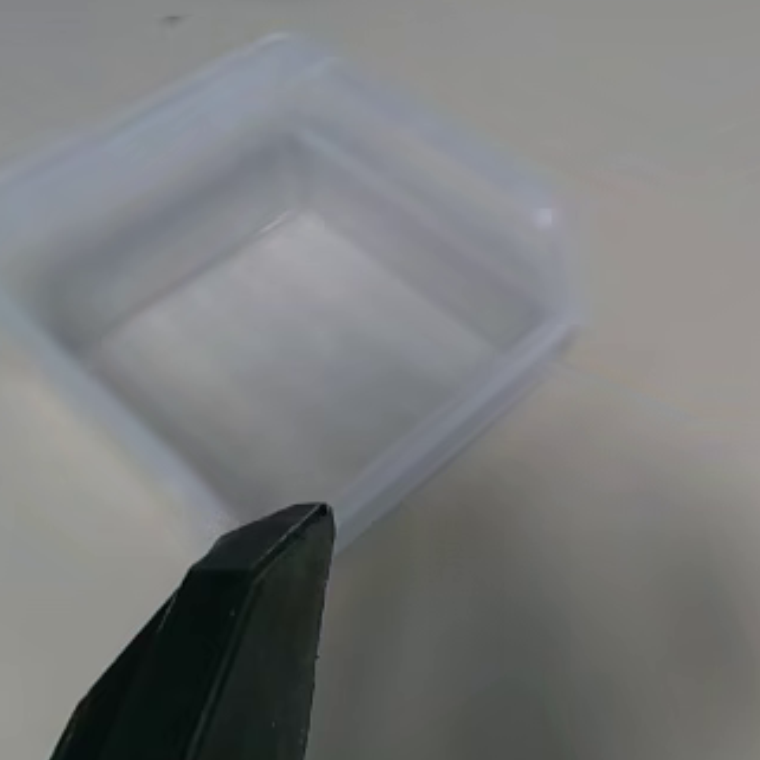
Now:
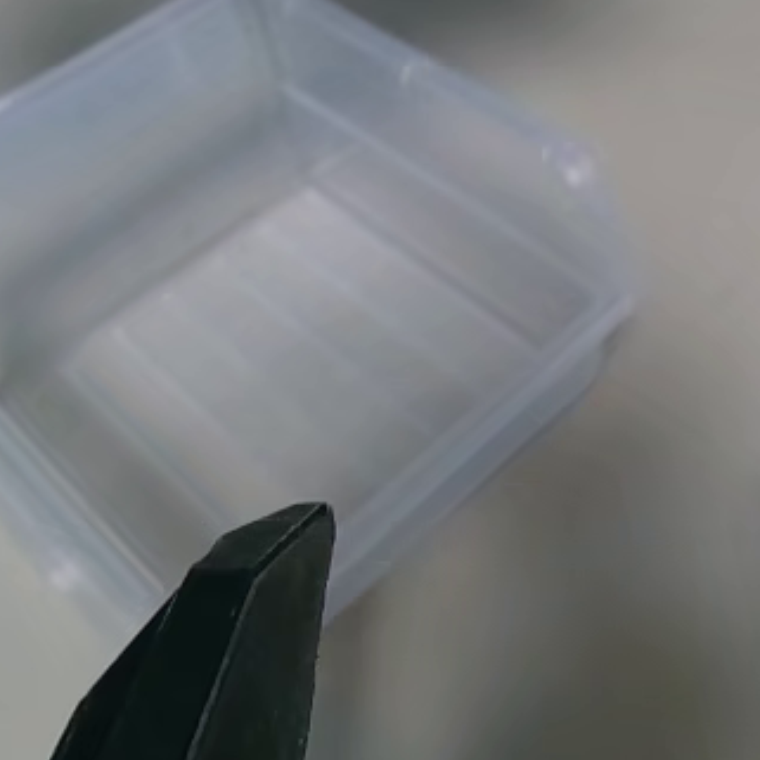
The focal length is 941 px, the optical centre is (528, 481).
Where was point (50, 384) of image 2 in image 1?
[94, 356]
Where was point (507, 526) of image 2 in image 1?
[472, 487]
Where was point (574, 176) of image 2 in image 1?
[542, 220]
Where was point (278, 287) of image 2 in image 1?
[288, 289]
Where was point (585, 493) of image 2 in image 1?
[533, 465]
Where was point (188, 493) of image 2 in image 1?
[214, 450]
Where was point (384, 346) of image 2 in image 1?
[376, 342]
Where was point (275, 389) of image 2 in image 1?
[287, 371]
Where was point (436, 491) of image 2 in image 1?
[417, 457]
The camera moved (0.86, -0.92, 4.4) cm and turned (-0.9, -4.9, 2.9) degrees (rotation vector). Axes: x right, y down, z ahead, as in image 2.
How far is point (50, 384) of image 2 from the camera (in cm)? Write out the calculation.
Match in image 1: (94, 356)
Lens distortion: small
Without the rotation = (94, 356) rotated by (0.9, 4.9, -2.9) degrees = (181, 365)
Disparity in x = 181 - 50 = 131 px
Pixels from centre = 181 - 528 = -347 px
Depth = (focal length * move right - pixels from centre * move ahead) / disparity = (941 * 0.86 - (-347) * 4.4) / 131 = (809.26 - (-1526.8)) / 131 = 2336.06 / 131 = 17.8 cm
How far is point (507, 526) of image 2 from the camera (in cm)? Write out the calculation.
Match in image 1: (472, 487)
Lens distortion: small
Without the rotation = (472, 487) rotated by (0.9, 4.9, -2.9) degrees = (553, 473)
Disparity in y = 473 - 526 = -53 px
Pixels from centre = 473 - 481 = -8 px
Depth = (focal length * move down - pixels from centre * move ahead) / disparity = (941 * (-0.92) - (-8) * 4.4) / (-53) = (-865.72 - (-35.2)) / (-53) = -830.52 / (-53) = 15.7 cm
